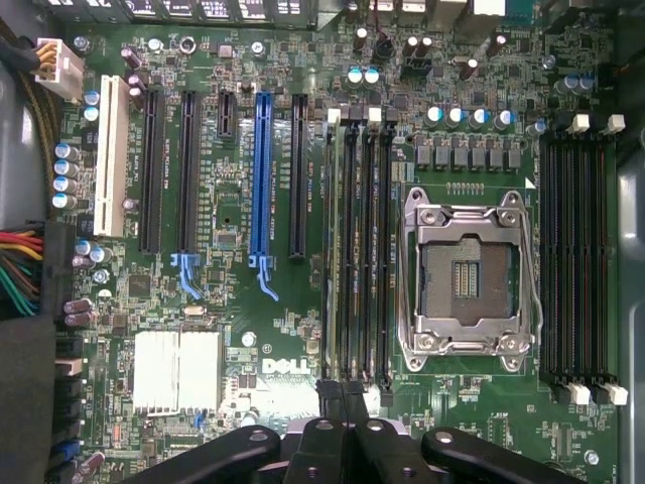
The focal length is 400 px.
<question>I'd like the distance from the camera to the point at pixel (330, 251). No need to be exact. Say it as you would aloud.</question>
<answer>Twenty-two centimetres</answer>
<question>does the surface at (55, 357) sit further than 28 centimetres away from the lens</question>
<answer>No</answer>
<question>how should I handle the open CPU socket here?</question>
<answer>Keep fingers and tools off the exposed contacts in the middle, since they bend easily.</answer>
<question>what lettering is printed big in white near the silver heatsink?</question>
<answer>DELL</answer>
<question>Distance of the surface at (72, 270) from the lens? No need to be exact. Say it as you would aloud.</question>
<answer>Twenty-two centimetres</answer>
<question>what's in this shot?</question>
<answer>A top-down view of a green computer motherboard with an empty CPU socket, memory slots on both sides of it, expansion slots to the left, and a black gripper reaching in from the bottom.</answer>
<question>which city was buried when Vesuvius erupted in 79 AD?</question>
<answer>Pompeii was buried, along with nearby towns such as Herculaneum.</answer>
